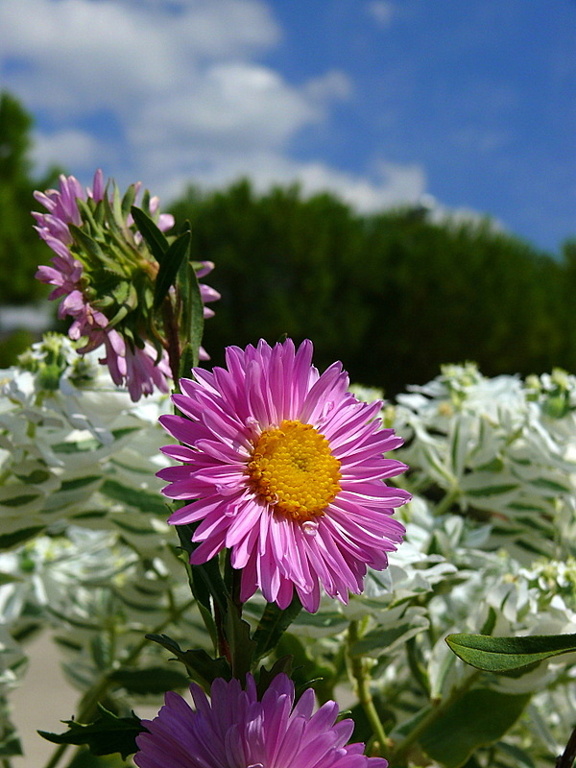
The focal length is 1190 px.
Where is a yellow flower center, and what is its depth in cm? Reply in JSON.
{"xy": [295, 470], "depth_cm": 32.4}
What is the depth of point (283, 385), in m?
0.325
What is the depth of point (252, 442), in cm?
32.7
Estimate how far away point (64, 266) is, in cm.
37.6
